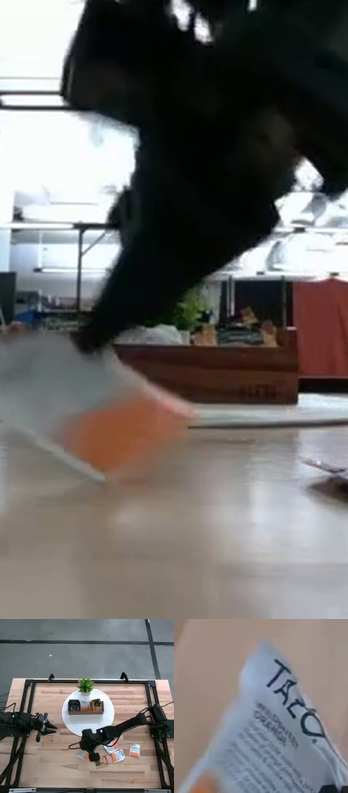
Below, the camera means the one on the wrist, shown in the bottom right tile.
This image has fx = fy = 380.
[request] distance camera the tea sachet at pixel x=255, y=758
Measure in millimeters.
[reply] About 129 millimeters.
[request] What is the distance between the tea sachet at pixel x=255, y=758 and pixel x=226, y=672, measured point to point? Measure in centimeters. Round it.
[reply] About 6 centimeters.
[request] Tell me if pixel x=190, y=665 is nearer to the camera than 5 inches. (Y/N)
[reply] N.
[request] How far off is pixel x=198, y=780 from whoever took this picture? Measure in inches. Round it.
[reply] About 6 inches.
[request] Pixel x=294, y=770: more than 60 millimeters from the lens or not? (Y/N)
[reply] Y.
